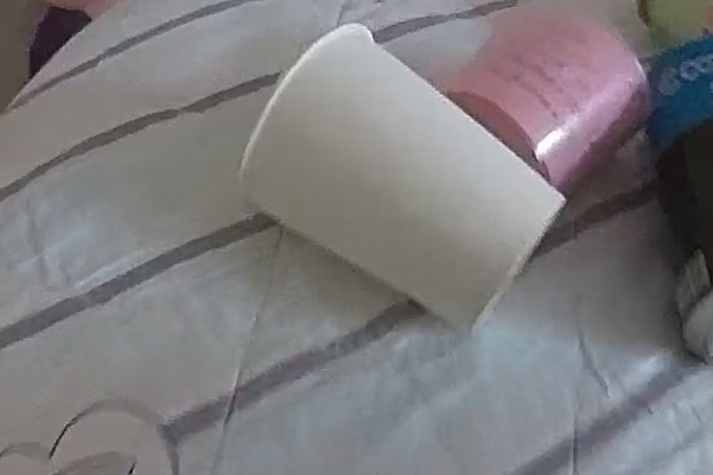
Switching this landscape shot to portrait by rotating it 90 degrees to the left, is the pink cup at pixel [554, 84] below or above the white paper cup at pixel [363, 159]? Answer in JSON. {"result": "above"}
Would the NumPy slice img[:, :img.shape[1] // 2] include the pink cup at pixel [554, 84]? Answer in JSON. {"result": "no"}
Reading the picture as a north-up map, is the pink cup at pixel [554, 84] further south than the white paper cup at pixel [363, 159]? Answer in JSON. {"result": "no"}
